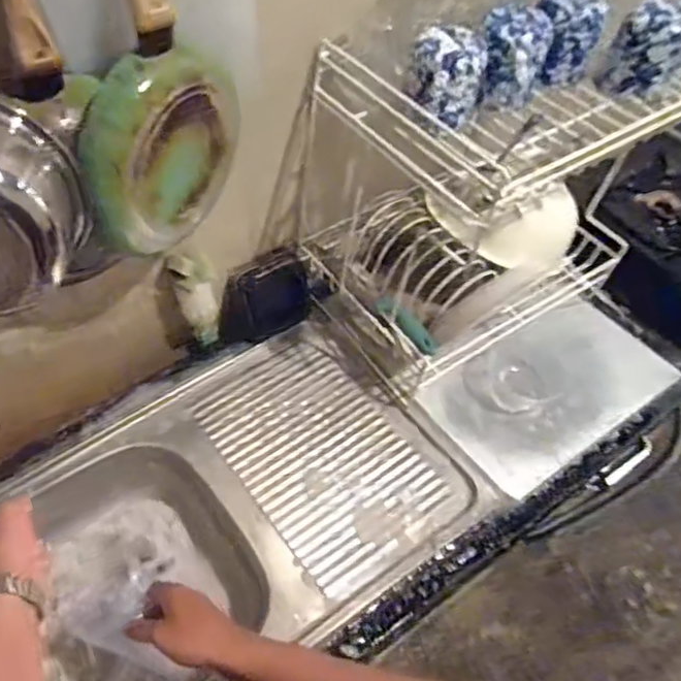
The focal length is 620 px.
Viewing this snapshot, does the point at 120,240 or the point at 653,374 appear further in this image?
the point at 653,374

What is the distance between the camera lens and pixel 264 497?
860 millimetres

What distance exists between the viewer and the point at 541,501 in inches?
35.72

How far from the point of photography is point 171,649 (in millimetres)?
575

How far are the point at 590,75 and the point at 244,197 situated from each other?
1.469 ft

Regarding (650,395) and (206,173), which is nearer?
(206,173)

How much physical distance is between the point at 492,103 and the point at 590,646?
4.755 feet

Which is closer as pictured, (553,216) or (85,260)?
(85,260)

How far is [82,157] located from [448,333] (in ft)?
2.137

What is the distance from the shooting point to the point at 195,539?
89.2 centimetres

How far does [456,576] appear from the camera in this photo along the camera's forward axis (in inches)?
32.84

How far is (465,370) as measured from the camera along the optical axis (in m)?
1.023

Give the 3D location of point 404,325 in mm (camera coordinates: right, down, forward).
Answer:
(78, -18, 893)

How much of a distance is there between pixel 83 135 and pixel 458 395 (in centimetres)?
68.5

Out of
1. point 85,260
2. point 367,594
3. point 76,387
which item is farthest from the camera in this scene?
point 76,387

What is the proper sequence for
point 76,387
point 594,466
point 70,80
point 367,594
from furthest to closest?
1. point 594,466
2. point 76,387
3. point 367,594
4. point 70,80

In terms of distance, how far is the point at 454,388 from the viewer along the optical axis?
1012mm

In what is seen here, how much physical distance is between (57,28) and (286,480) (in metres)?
0.618

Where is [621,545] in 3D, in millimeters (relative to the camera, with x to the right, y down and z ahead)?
(710, 545, 1772)

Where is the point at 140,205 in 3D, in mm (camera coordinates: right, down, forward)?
(-197, -129, 583)

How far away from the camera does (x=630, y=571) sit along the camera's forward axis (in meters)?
1.750

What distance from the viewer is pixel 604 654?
167.6cm

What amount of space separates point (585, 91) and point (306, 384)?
0.521 m
